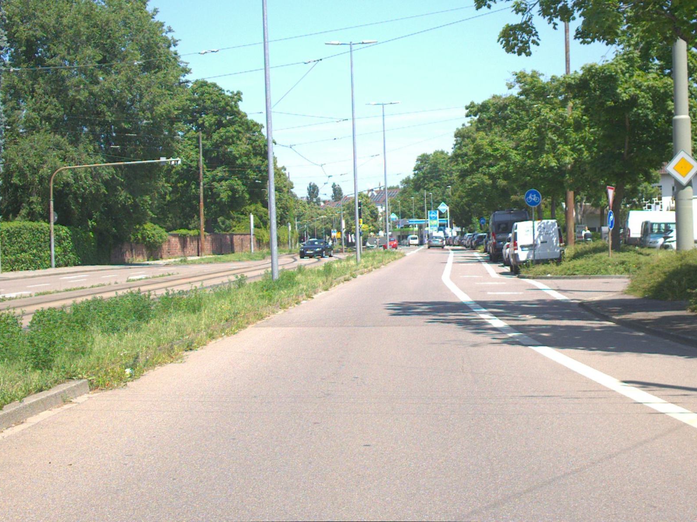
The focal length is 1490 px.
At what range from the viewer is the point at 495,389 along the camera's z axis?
14.5 m

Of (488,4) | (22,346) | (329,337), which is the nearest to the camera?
(22,346)

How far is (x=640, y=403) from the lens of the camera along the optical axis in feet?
43.3

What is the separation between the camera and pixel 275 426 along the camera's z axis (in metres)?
11.8

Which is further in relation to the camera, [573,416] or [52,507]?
[573,416]

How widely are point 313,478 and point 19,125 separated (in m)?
69.7

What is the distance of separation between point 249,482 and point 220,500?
1.81ft

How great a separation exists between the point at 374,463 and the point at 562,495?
1.58 meters

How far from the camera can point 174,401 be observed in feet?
44.0

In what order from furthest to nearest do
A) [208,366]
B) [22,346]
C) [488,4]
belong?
[488,4] → [208,366] → [22,346]

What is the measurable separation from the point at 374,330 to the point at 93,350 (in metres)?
6.93

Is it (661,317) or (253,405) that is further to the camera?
(661,317)

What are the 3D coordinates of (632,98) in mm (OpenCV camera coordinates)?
(9308, -5305, 48927)

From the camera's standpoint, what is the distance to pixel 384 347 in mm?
19311

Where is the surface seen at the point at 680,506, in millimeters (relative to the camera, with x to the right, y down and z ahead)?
(1850, 1364, 8332)

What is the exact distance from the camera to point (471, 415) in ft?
40.9

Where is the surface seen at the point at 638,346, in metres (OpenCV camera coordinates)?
(3.74, 1.10, 19.26)

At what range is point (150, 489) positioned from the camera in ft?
29.2

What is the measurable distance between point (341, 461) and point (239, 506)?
70.5 inches

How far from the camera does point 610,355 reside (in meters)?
17.9

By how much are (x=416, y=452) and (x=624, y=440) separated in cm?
174

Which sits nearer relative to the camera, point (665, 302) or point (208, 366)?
point (208, 366)

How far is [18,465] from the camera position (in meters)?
9.78
